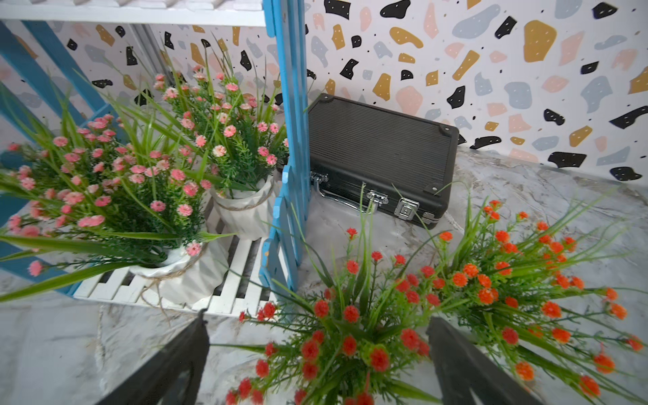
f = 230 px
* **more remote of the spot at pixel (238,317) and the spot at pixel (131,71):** The spot at pixel (131,71).
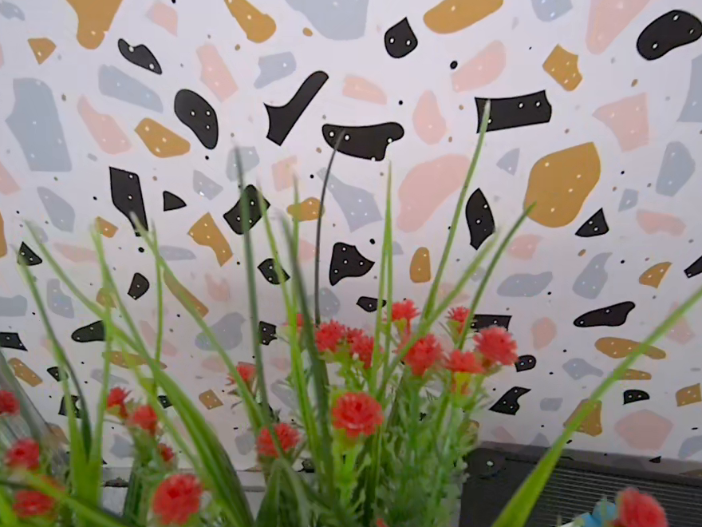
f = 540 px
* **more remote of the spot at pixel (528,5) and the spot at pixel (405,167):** The spot at pixel (405,167).
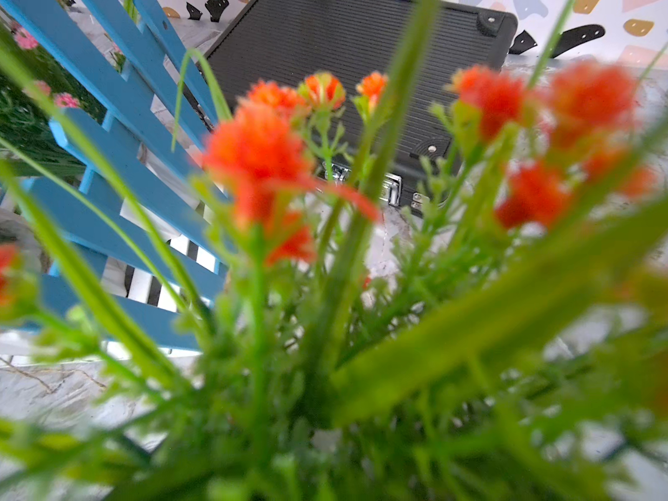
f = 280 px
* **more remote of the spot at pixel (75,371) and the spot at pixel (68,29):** The spot at pixel (75,371).
